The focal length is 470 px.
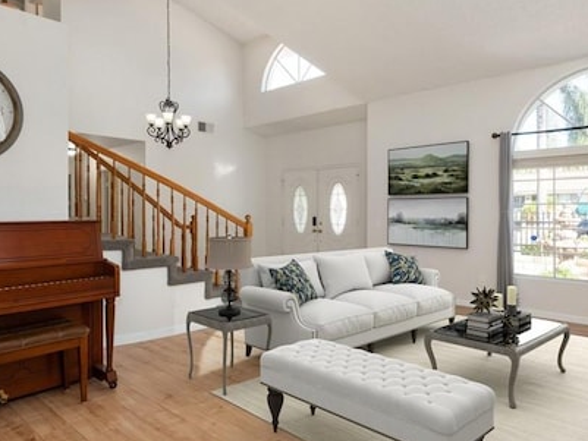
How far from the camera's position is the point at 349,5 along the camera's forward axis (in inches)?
209

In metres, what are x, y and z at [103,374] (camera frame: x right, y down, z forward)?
(-1.43, 1.15, 3.57)

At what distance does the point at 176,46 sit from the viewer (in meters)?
7.84

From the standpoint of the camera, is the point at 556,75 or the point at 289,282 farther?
the point at 556,75

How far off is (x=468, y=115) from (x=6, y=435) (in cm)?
589

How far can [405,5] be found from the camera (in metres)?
5.11

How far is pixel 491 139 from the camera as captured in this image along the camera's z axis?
19.7 feet

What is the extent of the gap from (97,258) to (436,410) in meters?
2.62

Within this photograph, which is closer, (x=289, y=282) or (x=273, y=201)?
(x=289, y=282)

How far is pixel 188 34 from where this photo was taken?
803 cm

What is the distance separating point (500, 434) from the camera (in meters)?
2.74

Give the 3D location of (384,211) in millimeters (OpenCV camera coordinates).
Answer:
(1394, -137, 7198)

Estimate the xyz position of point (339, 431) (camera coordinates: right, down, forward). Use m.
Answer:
(0.27, 1.24, 2.79)

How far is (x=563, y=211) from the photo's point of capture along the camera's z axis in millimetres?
5598

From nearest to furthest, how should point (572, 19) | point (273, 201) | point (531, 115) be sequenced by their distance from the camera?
1. point (572, 19)
2. point (531, 115)
3. point (273, 201)

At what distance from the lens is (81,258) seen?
3469mm

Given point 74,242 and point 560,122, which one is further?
point 560,122

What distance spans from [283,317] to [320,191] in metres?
4.95

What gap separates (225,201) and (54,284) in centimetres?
556

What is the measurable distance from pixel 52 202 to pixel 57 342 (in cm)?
124

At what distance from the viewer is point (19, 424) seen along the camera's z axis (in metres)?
2.93

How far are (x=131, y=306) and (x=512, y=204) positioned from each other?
4645 millimetres

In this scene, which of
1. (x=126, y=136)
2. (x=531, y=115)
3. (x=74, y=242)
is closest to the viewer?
(x=74, y=242)
